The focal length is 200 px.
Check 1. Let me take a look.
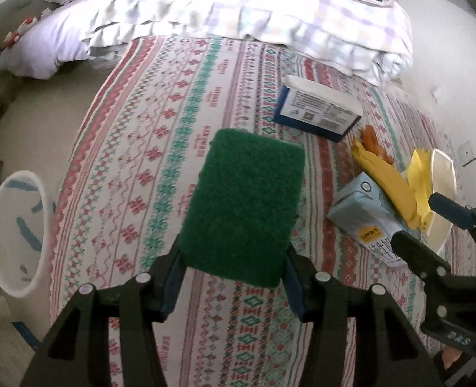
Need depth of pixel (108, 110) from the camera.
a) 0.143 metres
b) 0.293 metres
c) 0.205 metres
c) 0.205 metres
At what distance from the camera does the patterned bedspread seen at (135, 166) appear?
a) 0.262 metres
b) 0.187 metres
b) 0.187 metres
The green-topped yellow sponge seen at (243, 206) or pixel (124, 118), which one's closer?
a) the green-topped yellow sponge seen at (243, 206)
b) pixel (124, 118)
a) the green-topped yellow sponge seen at (243, 206)
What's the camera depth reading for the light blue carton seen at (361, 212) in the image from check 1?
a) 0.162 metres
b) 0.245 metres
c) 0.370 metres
a) 0.162 metres
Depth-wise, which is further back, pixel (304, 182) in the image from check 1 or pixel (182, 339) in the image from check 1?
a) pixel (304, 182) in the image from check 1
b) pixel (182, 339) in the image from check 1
a) pixel (304, 182) in the image from check 1
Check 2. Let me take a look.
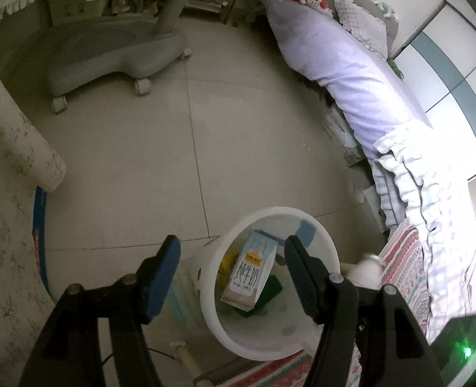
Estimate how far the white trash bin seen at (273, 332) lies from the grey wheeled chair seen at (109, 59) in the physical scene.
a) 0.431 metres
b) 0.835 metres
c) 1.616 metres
b) 0.835 metres
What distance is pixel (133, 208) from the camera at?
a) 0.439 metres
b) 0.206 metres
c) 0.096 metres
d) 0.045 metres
a) 0.439 metres
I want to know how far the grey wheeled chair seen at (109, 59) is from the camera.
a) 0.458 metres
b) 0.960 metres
a) 0.458 metres
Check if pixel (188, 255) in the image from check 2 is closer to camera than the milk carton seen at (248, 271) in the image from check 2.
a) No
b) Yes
a) No
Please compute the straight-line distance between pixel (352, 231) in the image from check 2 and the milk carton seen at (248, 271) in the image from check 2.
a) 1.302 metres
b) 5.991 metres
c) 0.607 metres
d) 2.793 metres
c) 0.607 metres
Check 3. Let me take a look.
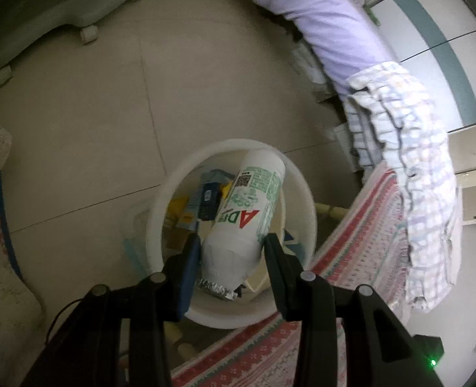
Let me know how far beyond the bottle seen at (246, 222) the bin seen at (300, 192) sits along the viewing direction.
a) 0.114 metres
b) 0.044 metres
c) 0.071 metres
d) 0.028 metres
a) 0.114 metres
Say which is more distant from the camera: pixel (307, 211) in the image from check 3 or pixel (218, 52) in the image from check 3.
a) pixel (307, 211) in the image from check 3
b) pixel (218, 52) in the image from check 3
b) pixel (218, 52) in the image from check 3
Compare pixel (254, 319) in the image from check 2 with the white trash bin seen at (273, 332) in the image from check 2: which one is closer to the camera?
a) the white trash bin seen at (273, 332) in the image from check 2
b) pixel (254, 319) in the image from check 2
a) the white trash bin seen at (273, 332) in the image from check 2
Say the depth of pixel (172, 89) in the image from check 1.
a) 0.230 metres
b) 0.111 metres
a) 0.230 metres
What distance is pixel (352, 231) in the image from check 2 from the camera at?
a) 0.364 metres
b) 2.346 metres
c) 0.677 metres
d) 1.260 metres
c) 0.677 metres
